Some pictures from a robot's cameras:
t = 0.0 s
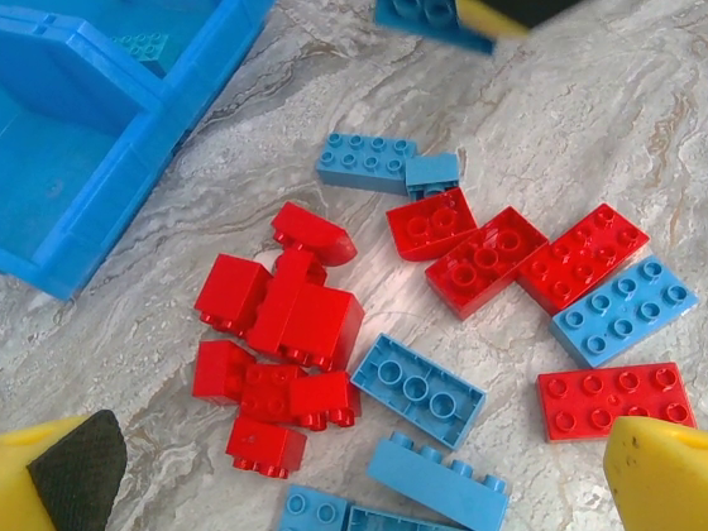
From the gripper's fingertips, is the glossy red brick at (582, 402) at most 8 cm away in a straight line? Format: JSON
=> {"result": false}
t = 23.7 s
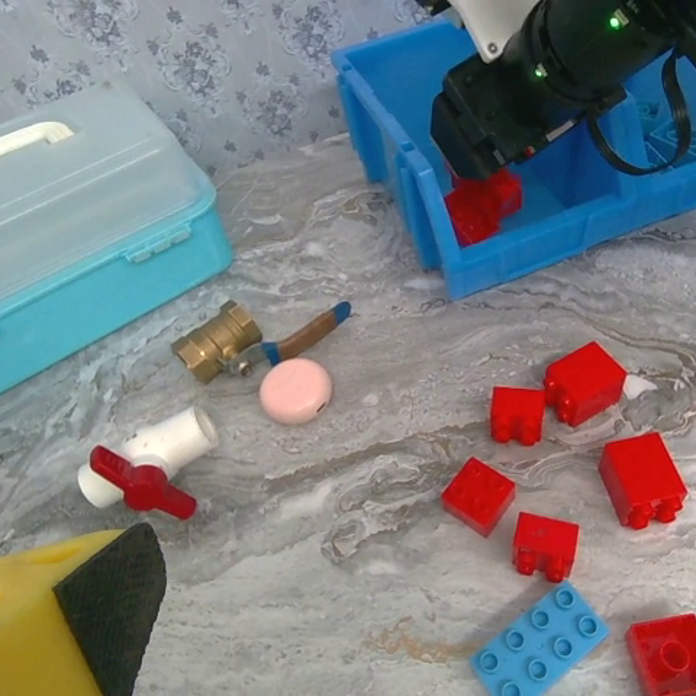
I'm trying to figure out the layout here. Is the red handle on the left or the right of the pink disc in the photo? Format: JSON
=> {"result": "left"}
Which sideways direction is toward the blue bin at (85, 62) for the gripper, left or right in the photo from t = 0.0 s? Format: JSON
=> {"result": "left"}
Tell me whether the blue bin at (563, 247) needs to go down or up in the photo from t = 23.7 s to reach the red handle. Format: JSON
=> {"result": "down"}
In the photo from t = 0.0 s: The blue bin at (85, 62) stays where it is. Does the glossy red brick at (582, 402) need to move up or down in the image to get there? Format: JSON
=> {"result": "up"}
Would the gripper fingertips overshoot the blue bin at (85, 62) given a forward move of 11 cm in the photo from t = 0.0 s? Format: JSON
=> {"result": false}
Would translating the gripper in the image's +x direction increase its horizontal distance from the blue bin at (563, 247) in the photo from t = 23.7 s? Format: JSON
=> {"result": false}
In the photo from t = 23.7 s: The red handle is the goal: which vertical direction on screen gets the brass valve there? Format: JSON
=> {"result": "down"}
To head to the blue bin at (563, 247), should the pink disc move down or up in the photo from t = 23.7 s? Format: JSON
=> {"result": "up"}
